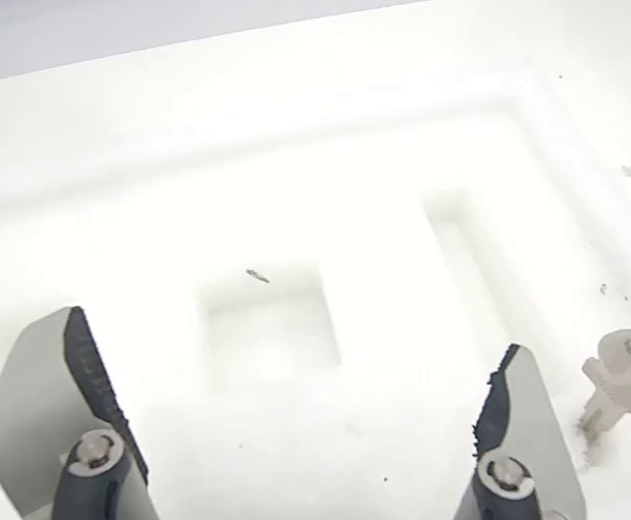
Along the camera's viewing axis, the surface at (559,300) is 20.6 centimeters out.
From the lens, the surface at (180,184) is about 21.4 centimeters away.
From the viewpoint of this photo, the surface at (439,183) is 24.1 centimeters away.
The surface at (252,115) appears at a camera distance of 29.6 centimeters.
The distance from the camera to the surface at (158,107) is 30.9 centimeters.
